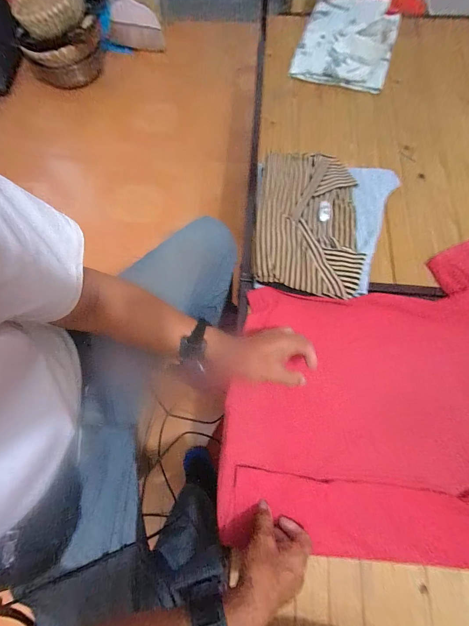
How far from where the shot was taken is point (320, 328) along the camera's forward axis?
1.649 feet

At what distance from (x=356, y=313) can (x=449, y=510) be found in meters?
0.348

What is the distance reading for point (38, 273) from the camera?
0.237 m

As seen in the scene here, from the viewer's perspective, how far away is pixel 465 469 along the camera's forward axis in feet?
1.431

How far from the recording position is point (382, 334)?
51.0 centimetres

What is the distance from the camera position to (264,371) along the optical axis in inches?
14.39

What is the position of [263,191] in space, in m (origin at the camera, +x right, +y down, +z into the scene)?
(0.060, -0.256, 0.564)

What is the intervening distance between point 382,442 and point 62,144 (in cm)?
184.7

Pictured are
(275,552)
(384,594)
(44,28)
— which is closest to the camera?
(275,552)

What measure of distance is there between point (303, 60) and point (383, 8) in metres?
0.260

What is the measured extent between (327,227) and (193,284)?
29.2 cm

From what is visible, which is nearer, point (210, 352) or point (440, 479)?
point (210, 352)

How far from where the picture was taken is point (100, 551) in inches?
13.52

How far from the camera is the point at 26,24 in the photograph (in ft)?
4.079

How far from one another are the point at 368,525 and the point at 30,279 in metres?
0.563

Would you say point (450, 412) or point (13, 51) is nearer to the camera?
point (450, 412)

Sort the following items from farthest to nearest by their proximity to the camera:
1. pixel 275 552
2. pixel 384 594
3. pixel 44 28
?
1. pixel 44 28
2. pixel 384 594
3. pixel 275 552

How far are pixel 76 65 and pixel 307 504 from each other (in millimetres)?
1920

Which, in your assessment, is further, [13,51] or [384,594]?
[13,51]

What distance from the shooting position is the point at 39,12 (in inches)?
47.57

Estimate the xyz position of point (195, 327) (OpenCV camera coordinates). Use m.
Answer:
(-0.055, 0.023, 0.357)

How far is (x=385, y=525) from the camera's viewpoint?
1.288ft

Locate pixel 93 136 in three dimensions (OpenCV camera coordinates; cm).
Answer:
(-71.5, -88.0, 131.0)
